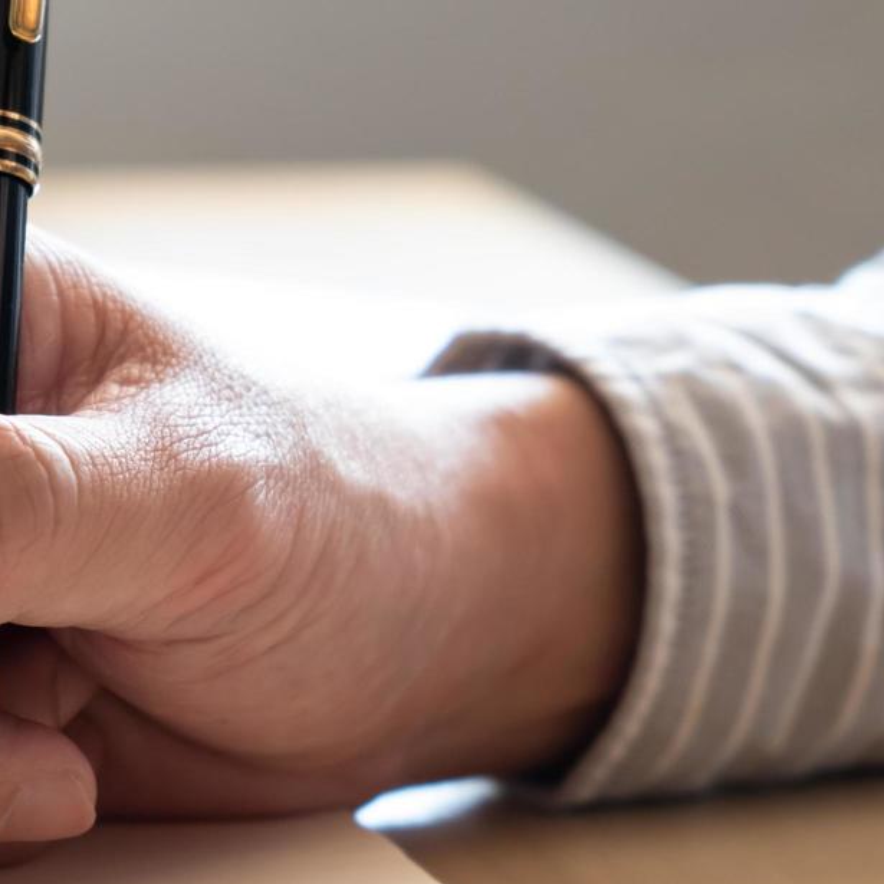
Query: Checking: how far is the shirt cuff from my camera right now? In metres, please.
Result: 0.44 metres
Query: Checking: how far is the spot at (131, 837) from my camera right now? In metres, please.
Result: 0.41 metres
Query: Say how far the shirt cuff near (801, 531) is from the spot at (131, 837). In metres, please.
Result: 0.10 metres
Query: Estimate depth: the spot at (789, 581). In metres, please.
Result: 0.44 metres
